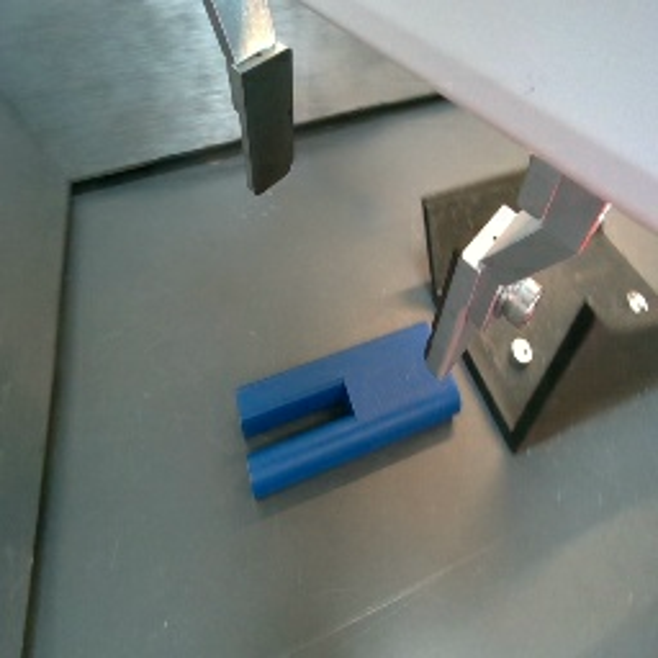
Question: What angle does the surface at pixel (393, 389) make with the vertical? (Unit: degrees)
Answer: 90

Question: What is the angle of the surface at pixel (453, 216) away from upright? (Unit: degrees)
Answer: 41

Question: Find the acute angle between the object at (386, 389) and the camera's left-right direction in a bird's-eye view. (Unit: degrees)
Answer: 19

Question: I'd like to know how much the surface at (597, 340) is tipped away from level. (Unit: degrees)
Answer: 90

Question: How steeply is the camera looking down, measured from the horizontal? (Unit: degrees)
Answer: 51

